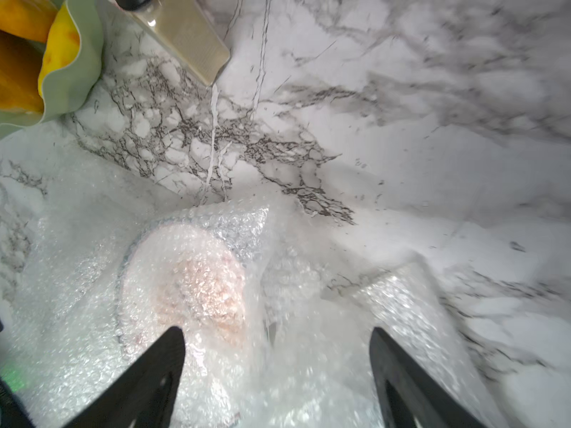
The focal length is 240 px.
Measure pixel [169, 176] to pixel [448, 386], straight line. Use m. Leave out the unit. 0.305
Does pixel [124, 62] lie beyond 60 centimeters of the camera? no
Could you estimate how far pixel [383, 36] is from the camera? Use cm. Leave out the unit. 20.9
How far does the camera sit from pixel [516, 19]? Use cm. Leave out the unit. 18.6
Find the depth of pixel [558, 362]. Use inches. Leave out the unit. 6.6
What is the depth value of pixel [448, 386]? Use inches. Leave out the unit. 7.2
